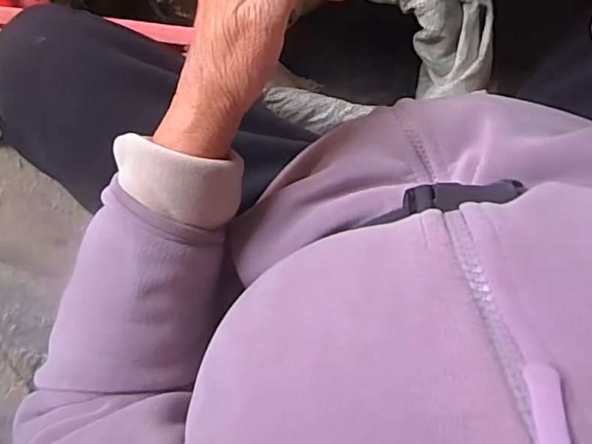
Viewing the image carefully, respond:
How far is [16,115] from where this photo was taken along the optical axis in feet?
1.363

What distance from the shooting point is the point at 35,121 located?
415 millimetres

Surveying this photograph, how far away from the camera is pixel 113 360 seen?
0.302m

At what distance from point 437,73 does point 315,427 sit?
1.807 ft

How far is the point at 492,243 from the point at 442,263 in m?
0.019

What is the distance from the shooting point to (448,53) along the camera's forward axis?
0.606 meters

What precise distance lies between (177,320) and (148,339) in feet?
0.062

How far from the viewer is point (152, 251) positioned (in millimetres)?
291

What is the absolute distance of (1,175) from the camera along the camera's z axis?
76.8cm

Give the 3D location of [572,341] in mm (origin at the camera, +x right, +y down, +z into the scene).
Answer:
(78, 33, 173)

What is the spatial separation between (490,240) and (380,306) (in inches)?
1.81

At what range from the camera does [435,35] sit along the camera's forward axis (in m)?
0.590

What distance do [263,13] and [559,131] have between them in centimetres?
17.5

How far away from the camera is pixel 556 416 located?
0.154 metres

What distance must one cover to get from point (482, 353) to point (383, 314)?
35mm

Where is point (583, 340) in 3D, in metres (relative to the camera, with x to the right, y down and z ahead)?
(0.081, 0.032, 0.172)

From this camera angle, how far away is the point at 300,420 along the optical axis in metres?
0.188

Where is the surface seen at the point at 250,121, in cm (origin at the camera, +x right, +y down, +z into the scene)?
(-4.3, -9.2, 47.0)
